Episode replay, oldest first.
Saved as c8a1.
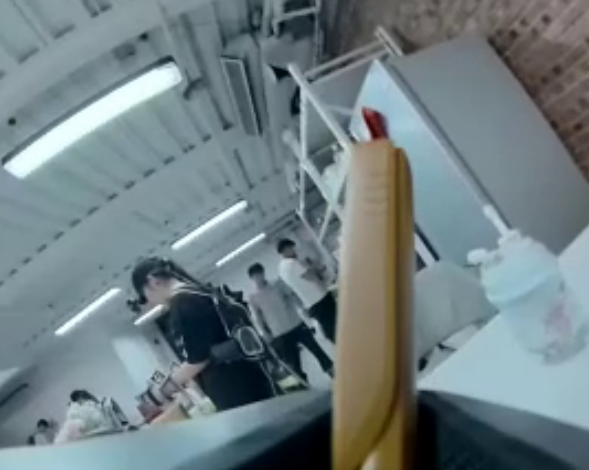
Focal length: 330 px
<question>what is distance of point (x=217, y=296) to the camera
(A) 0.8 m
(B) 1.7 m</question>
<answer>(B) 1.7 m</answer>
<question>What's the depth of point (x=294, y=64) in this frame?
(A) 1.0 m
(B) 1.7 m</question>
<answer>(B) 1.7 m</answer>
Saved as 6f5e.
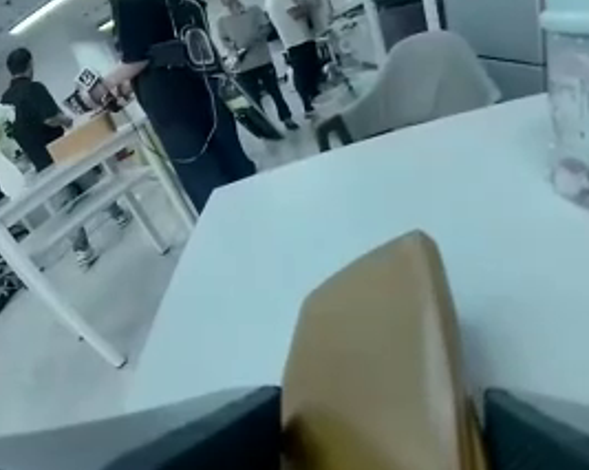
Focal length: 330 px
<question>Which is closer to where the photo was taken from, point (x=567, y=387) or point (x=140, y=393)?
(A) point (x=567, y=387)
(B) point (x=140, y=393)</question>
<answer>(A) point (x=567, y=387)</answer>
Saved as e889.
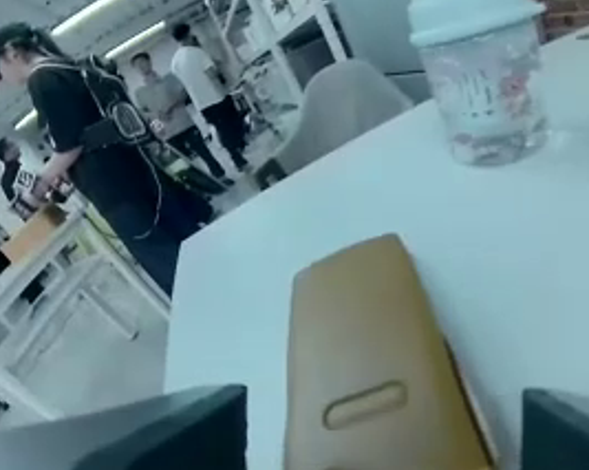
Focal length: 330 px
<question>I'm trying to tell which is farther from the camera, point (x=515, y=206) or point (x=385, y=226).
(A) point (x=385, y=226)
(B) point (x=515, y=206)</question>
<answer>(A) point (x=385, y=226)</answer>
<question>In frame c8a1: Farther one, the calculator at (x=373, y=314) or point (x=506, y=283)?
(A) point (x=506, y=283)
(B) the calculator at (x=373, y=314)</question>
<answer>(A) point (x=506, y=283)</answer>
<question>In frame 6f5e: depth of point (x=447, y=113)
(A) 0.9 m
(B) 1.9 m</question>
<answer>(A) 0.9 m</answer>
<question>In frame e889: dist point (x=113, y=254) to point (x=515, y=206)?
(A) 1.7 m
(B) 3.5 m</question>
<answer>(A) 1.7 m</answer>
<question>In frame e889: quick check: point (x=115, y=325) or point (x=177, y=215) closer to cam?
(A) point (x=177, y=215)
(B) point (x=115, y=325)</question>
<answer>(A) point (x=177, y=215)</answer>
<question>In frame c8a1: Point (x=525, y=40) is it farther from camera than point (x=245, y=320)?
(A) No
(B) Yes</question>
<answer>(A) No</answer>
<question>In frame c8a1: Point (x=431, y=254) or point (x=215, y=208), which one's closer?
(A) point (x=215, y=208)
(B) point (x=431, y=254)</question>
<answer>(B) point (x=431, y=254)</answer>
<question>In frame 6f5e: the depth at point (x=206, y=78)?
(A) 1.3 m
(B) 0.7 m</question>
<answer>(A) 1.3 m</answer>
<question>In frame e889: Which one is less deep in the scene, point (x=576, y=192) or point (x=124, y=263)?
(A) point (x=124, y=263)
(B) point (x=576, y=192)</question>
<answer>(B) point (x=576, y=192)</answer>
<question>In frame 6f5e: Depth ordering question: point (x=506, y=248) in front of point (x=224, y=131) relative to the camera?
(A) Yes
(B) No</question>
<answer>(A) Yes</answer>
